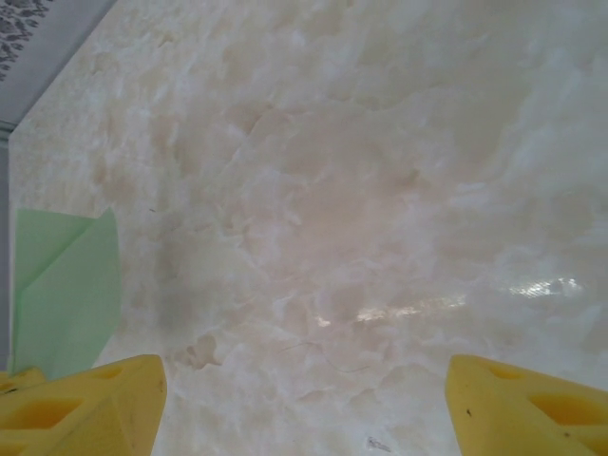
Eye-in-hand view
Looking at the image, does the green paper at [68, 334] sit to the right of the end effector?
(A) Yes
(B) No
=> (B)
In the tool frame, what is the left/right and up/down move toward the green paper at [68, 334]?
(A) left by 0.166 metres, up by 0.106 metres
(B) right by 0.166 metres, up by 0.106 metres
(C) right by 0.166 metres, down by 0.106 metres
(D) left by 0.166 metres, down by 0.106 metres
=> (D)
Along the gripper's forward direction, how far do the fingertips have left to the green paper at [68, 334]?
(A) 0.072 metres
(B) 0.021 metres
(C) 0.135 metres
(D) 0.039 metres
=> (C)
